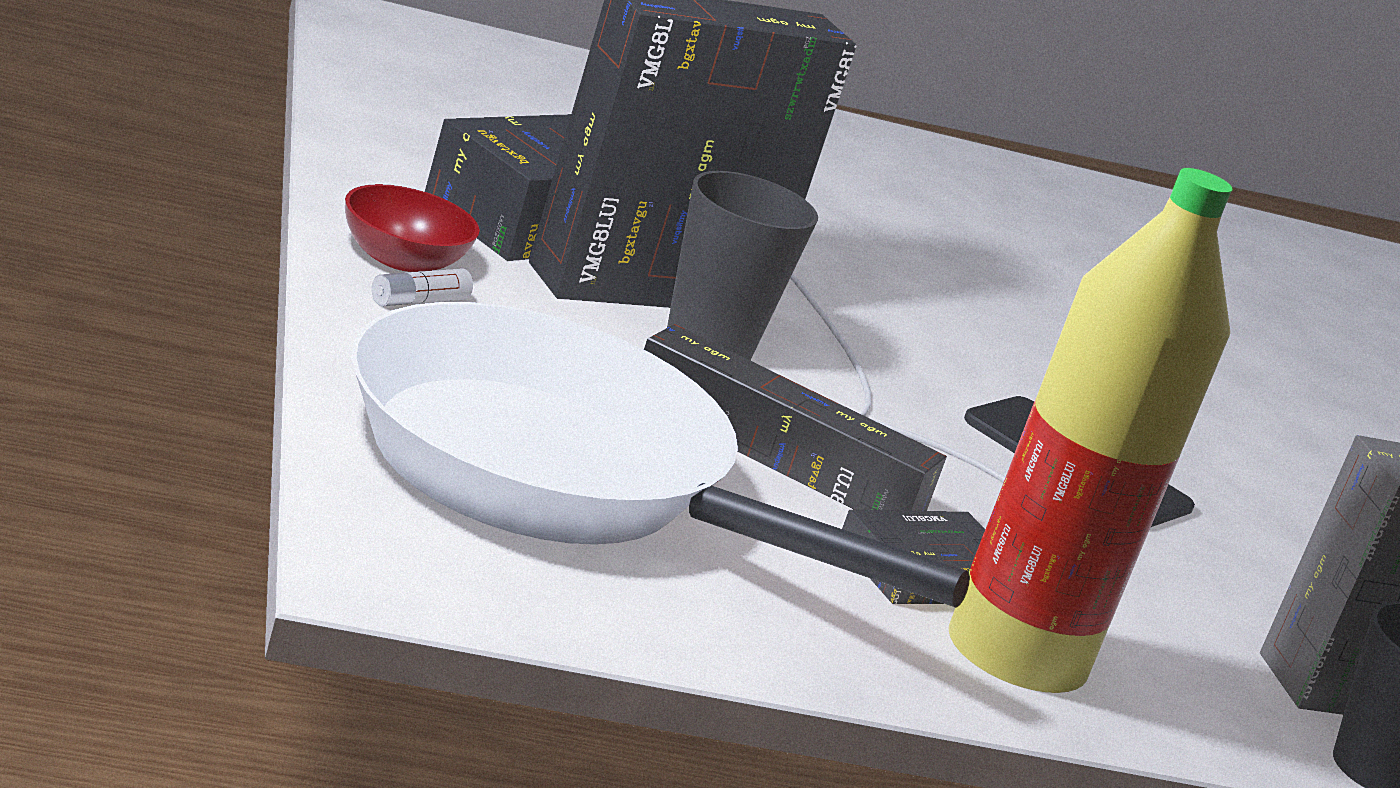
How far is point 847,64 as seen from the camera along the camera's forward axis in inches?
73.49

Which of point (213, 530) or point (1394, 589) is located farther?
point (213, 530)

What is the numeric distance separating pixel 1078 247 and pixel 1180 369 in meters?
0.817

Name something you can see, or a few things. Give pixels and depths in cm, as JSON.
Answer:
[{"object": "cup", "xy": [737, 257], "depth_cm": 179.9}, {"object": "box", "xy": [806, 429], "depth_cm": 170.4}]

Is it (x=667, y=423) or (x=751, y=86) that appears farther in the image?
(x=751, y=86)

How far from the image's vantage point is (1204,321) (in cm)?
147.3

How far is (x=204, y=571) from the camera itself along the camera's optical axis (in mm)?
2611

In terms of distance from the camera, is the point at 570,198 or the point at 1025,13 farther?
the point at 1025,13

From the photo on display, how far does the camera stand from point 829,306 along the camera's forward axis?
78.76 inches

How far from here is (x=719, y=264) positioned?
180.5 cm

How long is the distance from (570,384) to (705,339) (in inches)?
3.97

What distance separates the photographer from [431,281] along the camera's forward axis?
5.855 feet

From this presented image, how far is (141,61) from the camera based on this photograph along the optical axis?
12.354ft

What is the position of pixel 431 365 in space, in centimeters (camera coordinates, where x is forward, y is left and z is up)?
(168.4, 16.8, 1.8)

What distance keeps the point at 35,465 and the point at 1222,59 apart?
8.426 feet

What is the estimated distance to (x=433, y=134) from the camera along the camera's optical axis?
81.88 inches

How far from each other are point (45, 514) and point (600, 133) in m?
1.026

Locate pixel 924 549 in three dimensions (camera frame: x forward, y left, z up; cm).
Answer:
(162.8, -13.6, -9.4)
